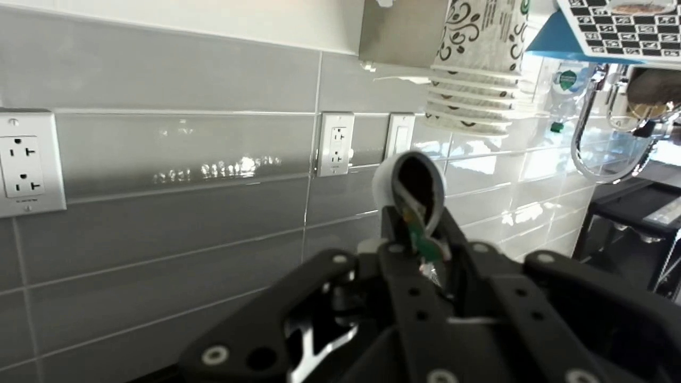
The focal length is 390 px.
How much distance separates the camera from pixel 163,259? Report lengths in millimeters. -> About 569 millimeters from the camera.
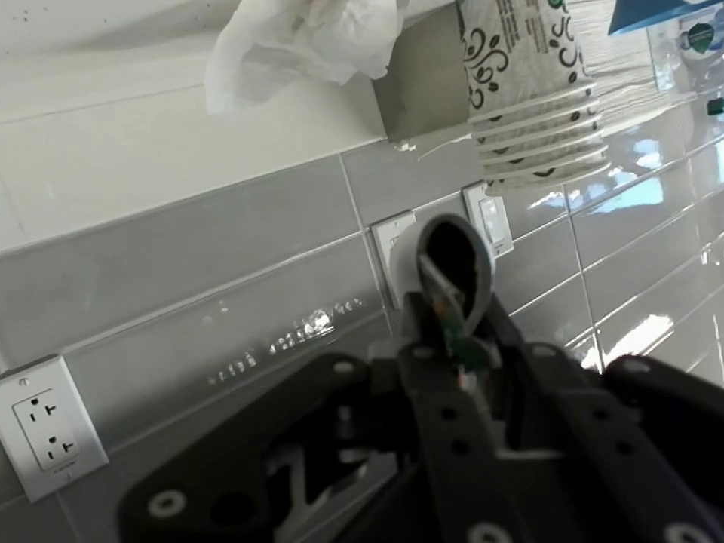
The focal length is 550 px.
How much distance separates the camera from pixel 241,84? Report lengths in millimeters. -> About 370 millimeters from the camera.
